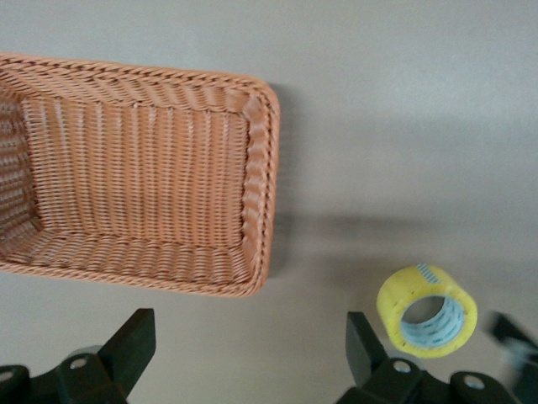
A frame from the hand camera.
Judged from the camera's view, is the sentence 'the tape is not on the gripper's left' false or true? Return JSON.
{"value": "true"}
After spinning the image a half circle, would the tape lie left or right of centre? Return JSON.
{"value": "left"}
